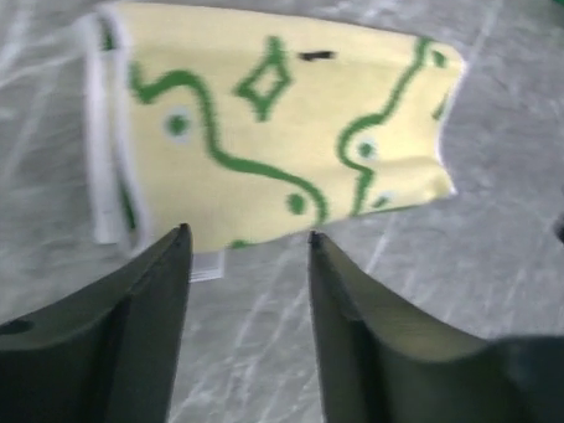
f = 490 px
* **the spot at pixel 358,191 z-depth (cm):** 32
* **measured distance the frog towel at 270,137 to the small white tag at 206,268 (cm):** 9
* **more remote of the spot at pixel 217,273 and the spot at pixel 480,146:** spot at pixel 480,146
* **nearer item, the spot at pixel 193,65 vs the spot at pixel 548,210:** spot at pixel 193,65
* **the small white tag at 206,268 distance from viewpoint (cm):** 30
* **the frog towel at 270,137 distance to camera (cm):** 28
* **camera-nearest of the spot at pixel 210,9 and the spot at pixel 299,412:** spot at pixel 210,9
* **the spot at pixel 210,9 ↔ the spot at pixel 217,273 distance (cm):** 15
